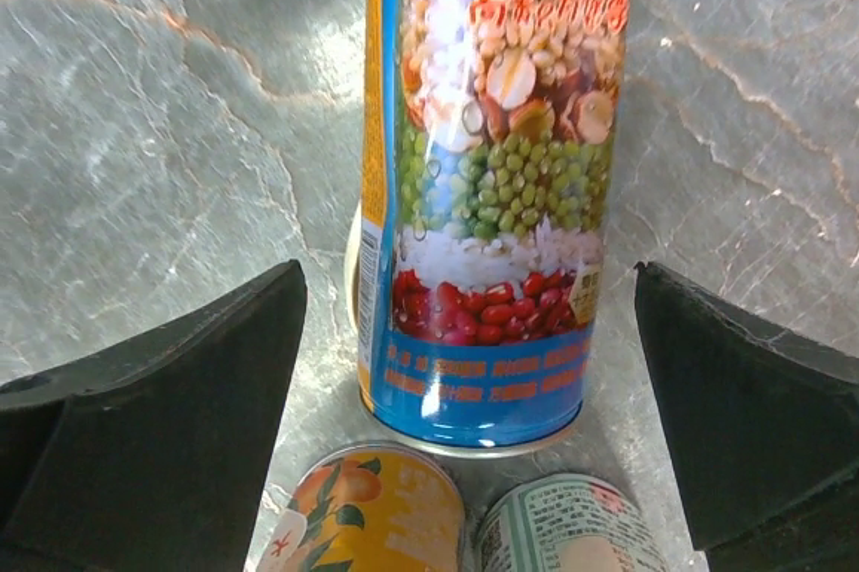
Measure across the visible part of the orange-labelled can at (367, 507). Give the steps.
True size: about 5.8 cm
Opposite edges: (287, 507), (462, 507)
Size in pixels = 462 - 287 = 175 px
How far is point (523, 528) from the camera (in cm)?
19.0
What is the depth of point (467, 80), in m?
0.117
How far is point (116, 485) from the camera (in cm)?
7.1
